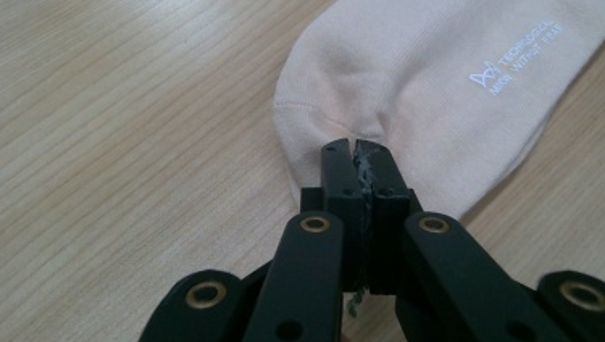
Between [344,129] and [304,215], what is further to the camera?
[344,129]

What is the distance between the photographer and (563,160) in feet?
0.367

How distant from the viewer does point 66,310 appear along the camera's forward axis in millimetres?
111

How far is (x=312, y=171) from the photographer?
0.331 ft

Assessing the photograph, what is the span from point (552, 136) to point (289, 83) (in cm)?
9.1

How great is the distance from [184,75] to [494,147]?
4.60 inches

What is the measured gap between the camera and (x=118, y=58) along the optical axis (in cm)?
14.6

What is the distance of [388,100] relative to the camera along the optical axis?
106mm

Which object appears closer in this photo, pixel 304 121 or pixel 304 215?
pixel 304 215

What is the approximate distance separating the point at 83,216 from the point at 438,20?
0.449 ft

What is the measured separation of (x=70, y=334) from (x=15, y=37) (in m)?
0.129

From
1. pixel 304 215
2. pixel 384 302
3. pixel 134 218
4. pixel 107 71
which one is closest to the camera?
pixel 304 215

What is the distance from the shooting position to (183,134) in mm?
130

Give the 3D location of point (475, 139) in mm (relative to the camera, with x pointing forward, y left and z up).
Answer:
(100, -51, 9)

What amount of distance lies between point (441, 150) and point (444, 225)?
35mm

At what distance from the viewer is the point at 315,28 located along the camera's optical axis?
11.4 cm

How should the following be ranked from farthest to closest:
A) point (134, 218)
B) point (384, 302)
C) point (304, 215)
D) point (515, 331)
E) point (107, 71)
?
point (107, 71) → point (134, 218) → point (384, 302) → point (304, 215) → point (515, 331)

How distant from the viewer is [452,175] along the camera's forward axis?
0.321ft

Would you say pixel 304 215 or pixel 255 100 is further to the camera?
pixel 255 100

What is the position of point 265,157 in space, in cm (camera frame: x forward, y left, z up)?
(12.3, 1.3, 0.5)

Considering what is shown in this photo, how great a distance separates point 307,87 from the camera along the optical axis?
108mm

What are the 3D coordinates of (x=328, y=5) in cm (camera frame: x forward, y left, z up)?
(14.5, -1.1, 7.0)

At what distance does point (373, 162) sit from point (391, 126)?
0.022m
